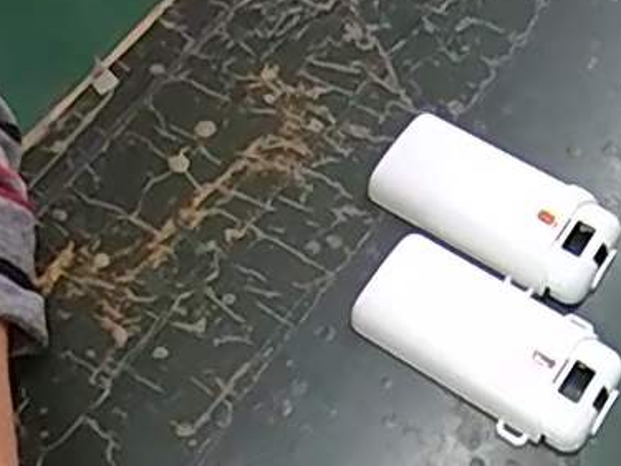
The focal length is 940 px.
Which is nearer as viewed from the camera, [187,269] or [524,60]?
[187,269]

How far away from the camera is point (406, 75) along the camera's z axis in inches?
15.70

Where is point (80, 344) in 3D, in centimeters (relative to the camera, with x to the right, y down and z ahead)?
(-8.4, 4.0, 34.8)

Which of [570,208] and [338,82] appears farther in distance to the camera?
[338,82]

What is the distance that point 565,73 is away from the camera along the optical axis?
15.56 inches

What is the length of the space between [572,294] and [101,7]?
57.85 inches

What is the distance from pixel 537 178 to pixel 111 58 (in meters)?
0.190

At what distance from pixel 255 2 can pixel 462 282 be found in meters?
0.168

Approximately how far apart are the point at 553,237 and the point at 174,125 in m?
0.162

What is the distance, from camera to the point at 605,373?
1.040 ft

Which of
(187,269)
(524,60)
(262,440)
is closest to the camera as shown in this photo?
(262,440)

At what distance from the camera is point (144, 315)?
1.155 ft

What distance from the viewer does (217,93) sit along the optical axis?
15.81 inches

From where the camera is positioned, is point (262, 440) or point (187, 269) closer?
point (262, 440)

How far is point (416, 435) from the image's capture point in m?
0.322

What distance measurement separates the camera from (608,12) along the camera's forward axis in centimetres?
40.9

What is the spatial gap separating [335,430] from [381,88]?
0.486ft

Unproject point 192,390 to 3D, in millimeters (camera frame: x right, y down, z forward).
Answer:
(-42, 56, 337)

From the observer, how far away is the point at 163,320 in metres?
0.351

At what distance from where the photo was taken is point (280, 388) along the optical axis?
1.098 ft

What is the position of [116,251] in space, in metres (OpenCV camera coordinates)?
(-0.074, 0.007, 0.367)

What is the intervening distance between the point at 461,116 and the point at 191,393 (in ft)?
0.508

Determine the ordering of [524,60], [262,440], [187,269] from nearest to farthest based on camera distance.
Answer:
[262,440] < [187,269] < [524,60]
